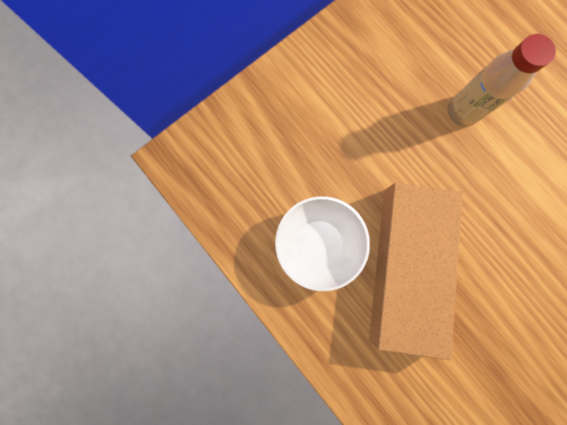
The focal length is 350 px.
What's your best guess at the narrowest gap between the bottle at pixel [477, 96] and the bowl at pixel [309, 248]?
0.174 meters
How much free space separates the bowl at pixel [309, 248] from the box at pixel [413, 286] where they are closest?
0.019 meters
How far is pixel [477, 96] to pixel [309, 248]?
0.241 meters
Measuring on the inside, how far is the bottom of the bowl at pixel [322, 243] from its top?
0.034 meters
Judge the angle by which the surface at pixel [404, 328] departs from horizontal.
0 deg
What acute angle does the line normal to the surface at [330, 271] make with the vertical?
38 deg
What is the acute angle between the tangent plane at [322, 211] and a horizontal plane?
46 deg
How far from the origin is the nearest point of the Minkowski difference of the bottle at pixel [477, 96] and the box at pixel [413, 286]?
0.092 meters
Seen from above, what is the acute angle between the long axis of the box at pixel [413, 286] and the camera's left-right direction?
82 deg
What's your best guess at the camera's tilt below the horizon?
82 deg
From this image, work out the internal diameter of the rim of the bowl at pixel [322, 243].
0.094 meters
